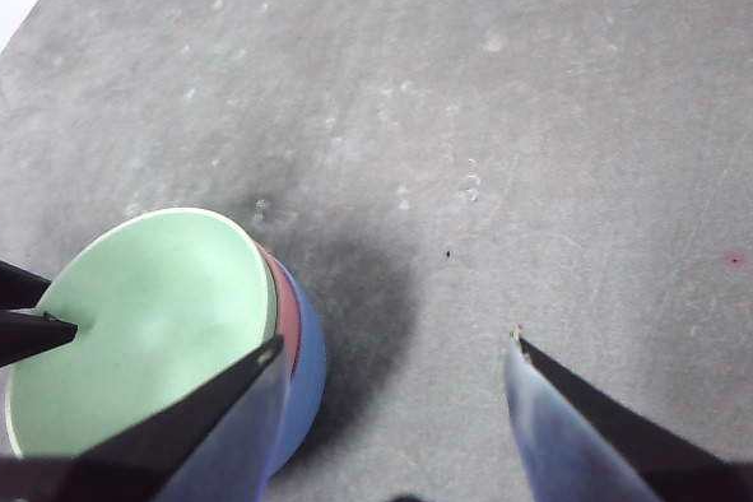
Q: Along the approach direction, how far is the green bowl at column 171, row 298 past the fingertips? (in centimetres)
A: 21.2 cm.
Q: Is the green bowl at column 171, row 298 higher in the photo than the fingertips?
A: Yes.
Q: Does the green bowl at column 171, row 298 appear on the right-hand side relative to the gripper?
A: No.
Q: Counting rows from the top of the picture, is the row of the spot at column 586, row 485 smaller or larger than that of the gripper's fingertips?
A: Larger.
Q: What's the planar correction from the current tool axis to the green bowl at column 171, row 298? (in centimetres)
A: Left 13.9 cm, down 9.0 cm.
